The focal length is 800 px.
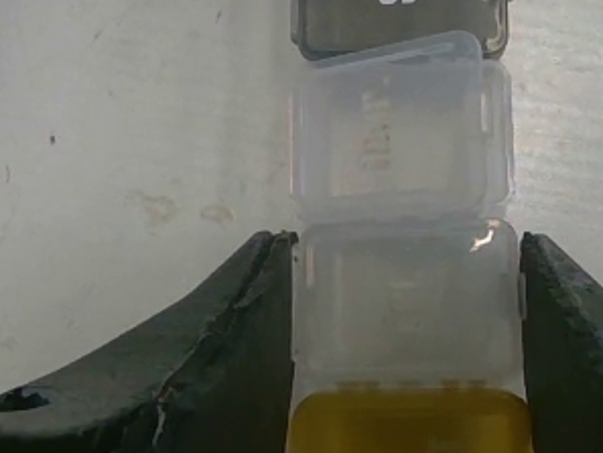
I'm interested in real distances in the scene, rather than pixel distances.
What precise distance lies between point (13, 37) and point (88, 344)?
0.069 meters

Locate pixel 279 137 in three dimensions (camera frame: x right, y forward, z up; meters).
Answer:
(-0.004, 0.167, 0.019)

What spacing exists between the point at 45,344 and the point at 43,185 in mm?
33

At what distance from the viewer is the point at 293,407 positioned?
0.463 ft

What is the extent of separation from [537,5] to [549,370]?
0.260ft

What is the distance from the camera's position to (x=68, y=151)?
0.176 meters

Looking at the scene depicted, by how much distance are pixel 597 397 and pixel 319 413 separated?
6.0 centimetres

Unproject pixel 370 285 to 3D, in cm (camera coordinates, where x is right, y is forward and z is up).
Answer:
(1.2, 14.0, -1.0)

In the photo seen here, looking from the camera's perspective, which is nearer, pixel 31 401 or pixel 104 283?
pixel 31 401

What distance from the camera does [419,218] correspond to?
0.455ft

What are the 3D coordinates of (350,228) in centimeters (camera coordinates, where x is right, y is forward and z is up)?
(0.9, 14.1, 0.0)

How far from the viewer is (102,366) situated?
9.0 centimetres

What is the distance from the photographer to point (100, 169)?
6.88 inches

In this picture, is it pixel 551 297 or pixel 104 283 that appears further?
pixel 104 283

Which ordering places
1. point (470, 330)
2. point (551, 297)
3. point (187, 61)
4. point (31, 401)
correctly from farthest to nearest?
point (187, 61) → point (470, 330) → point (551, 297) → point (31, 401)

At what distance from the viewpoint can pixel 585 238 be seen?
0.152 meters

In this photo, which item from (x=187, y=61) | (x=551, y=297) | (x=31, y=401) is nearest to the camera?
(x=31, y=401)

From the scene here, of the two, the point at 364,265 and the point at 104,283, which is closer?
the point at 364,265

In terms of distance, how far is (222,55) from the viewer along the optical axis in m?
0.171

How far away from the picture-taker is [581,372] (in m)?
0.092

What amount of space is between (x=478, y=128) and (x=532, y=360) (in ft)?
0.134

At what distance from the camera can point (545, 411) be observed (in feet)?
0.390

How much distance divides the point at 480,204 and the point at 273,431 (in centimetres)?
5.2
